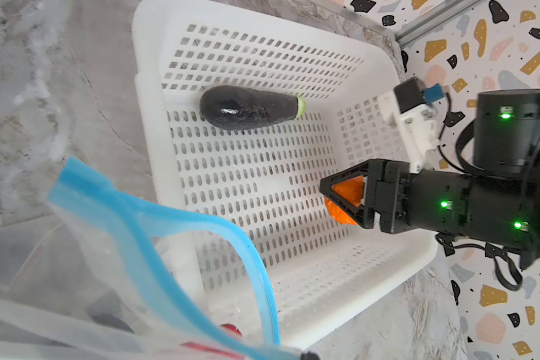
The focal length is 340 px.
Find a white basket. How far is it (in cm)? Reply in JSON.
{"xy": [248, 175], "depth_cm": 39.3}
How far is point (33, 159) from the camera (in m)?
0.260
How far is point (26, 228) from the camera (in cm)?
24.9
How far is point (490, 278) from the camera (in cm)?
69.3
